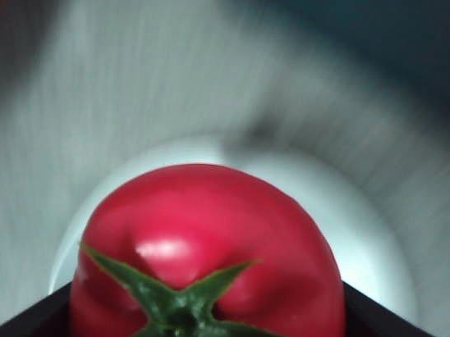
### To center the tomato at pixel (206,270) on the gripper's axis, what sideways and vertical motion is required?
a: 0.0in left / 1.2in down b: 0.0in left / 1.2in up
b

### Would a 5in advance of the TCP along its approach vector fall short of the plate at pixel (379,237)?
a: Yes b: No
b

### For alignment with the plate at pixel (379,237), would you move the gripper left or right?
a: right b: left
a

